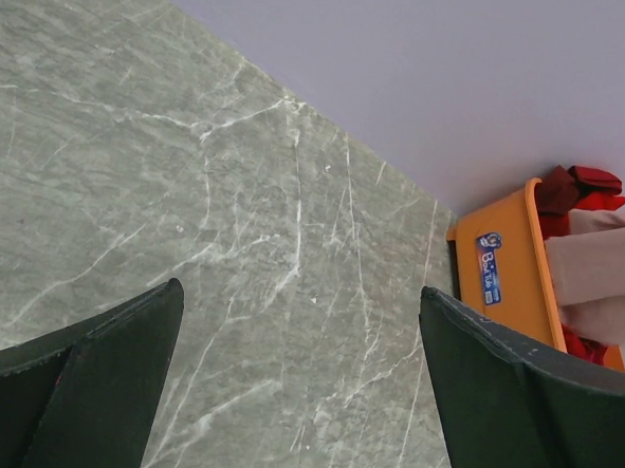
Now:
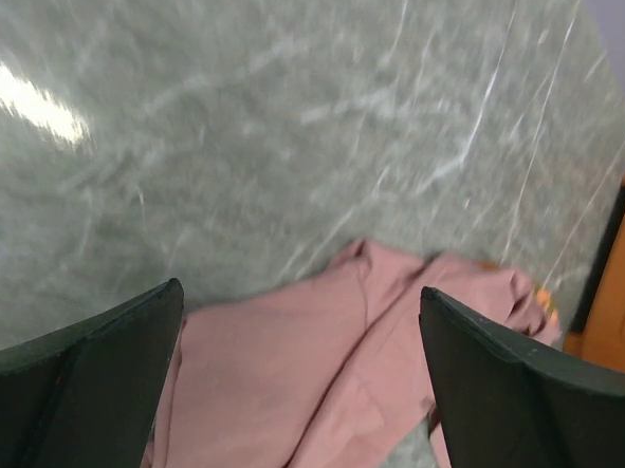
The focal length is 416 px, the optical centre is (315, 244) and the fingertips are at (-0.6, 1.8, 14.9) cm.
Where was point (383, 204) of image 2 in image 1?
[239, 324]
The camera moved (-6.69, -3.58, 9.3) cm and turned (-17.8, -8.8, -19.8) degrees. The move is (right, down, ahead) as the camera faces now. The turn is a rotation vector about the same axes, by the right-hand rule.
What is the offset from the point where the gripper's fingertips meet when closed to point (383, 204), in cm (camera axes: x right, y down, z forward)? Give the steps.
Same point in image 1: (239, 324)
Lens distortion: small
Corrected for the turn = (239, 324) rotated by (17.8, 8.8, 19.8) degrees = (303, 177)
Shift in x = 303 − 383 = -80 px
Pixels from centre = 303 − 315 = -12 px
Depth = (focal length × move right − pixels from centre × move ahead) / shift = (416 × (-6.69) − (-12) × 9.3) / (-80) = (-2783.04 − (-111.6)) / (-80) = -2671.44 / (-80) = 33.4 cm
Right of the camera = (x − centre x) × depth / focal length = (383 − 315) × 33.4 / 416 = 5.5 cm
Down from the camera = (y − centre y) × depth / focal length = (204 − 244) × 33.4 / 416 = -3.2 cm
From the fingertips = (right, down, depth) − fingertips = (5.5, -3.2, 33.4) − (-0.6, 1.8, 14.9) = (6.1, -5.0, 18.5) cm
Is that point where the fingertips would close? no
